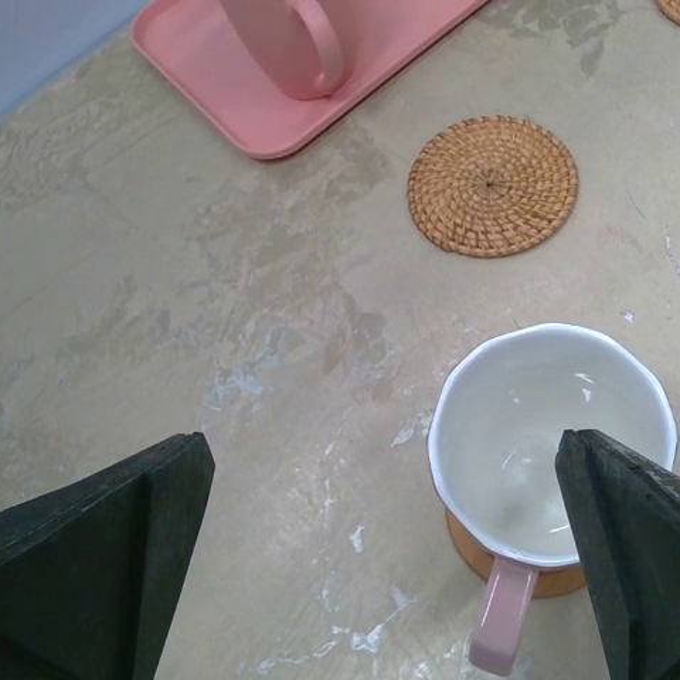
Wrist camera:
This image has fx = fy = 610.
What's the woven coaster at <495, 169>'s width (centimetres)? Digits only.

10.6

